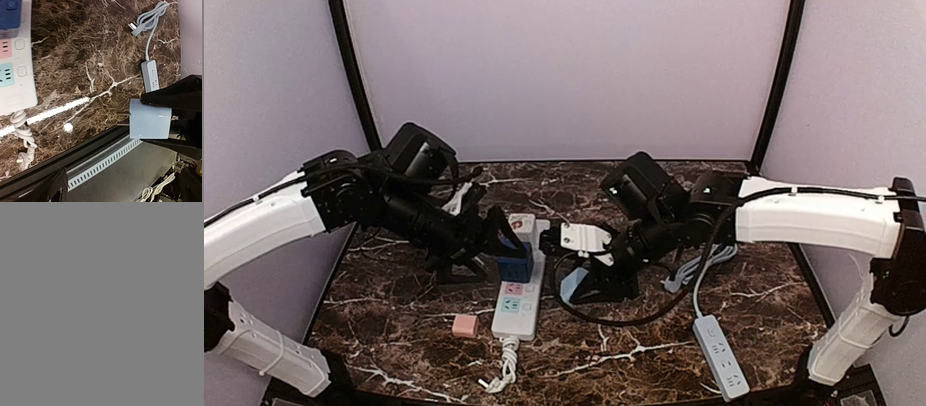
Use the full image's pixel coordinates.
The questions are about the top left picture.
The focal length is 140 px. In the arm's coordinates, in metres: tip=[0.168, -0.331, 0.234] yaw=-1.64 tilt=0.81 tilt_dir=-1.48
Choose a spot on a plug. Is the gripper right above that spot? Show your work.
Plug: pixel (150, 119)
Spot straight below the gripper: (39, 107)
Error right in the image ~ 0.059 m
Error up in the image ~ 0.019 m (measured in the arm's xy plane; from this camera angle, the point appears below the landing spot)
Image right, in the arm's axes = (cos(yaw), sin(yaw)) = (cos(-1.64), sin(-1.64)) = (-0.069, -0.998)
Image up, in the arm's axes = (-sin(yaw), cos(yaw)) = (0.998, -0.069)
Move = error right * image right + error up * image up = 0.059 * (-0.069, -0.998) + 0.019 * (0.998, -0.069) = (0.015, -0.060) m
New position = tip + move = (0.168, -0.331) + (0.015, -0.060) = (0.183, -0.391) m
Distance to move = sqrt(0.015**2 + (-0.060)**2) = 0.062 m
Lined up (within 0.02 m)? 0.062 >= 0.02, so no
